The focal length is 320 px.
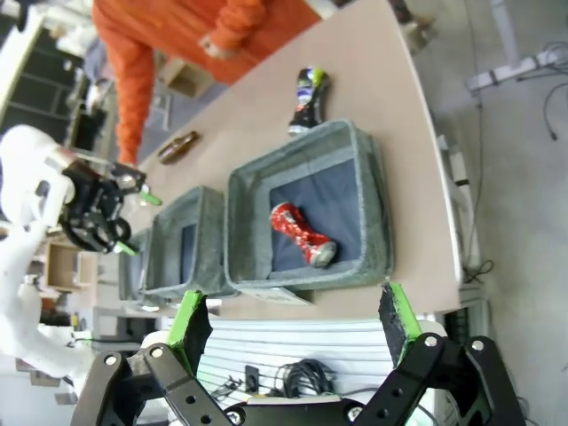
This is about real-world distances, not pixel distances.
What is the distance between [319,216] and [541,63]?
1.32 meters

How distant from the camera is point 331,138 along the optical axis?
19.33 inches

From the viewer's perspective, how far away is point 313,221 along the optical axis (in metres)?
0.55

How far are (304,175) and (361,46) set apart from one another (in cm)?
27.0

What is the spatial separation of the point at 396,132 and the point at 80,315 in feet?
8.85

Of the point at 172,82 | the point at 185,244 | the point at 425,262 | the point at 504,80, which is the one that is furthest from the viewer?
the point at 172,82

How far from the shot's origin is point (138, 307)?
36.72 inches

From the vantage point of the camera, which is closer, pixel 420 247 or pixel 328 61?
pixel 420 247

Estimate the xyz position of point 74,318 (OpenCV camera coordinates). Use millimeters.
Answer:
(-1883, 883, 2377)

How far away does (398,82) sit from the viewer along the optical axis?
0.47m

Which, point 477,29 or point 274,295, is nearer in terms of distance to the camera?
point 274,295

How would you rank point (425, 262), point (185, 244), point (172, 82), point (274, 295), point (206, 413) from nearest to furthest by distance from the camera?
point (206, 413), point (425, 262), point (274, 295), point (185, 244), point (172, 82)

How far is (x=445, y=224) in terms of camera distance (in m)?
0.40

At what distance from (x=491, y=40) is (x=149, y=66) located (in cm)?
149.0

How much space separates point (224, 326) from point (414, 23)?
169.9 cm

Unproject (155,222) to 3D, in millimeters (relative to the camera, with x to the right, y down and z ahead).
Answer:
(-354, 8, 844)

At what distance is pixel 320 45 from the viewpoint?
610 mm

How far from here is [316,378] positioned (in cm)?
62.1

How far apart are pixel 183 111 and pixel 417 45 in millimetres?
2316

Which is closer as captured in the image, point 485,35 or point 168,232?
point 168,232

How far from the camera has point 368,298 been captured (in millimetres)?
463

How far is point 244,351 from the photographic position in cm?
83.1

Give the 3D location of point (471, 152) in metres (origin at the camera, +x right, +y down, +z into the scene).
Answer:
(0.813, -0.293, 1.224)
